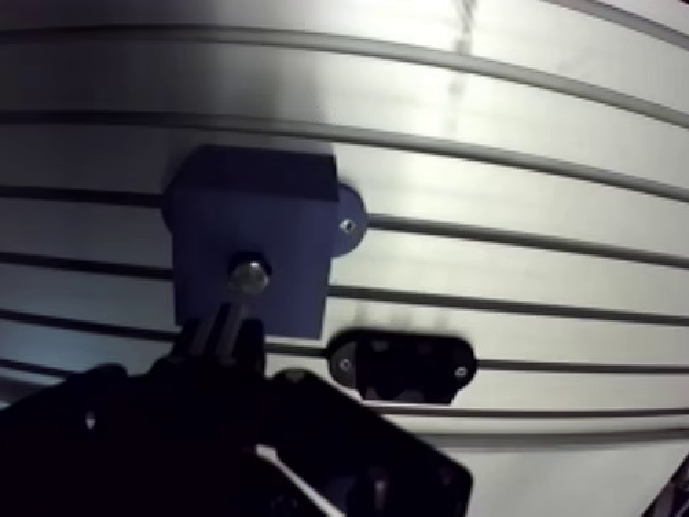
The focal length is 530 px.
Which is farther from the spot the photo was taken from, point [278, 220] or point [461, 77]? Answer: My answer is point [461, 77].
Which is farther from the spot the photo was taken from, point [282, 83] or point [310, 227]? Answer: My answer is point [282, 83].
Which is farther from the spot the photo was taken from, point [322, 245] or point [545, 289]? Answer: My answer is point [545, 289].
how far between point [545, 289] and point [316, 105] Answer: Around 7.5 inches, point to point.
Please tell me the depth of point [316, 105] as seen from the camera. Answer: Close to 10.8 inches.
How far apart, point to point, are point [322, 245] and point [282, 83]? Answer: It comes to 3.8 inches.
If you measured straight from point [461, 77] to point [278, 220] with a ruler, what would you get? Answer: I get 5.1 inches.
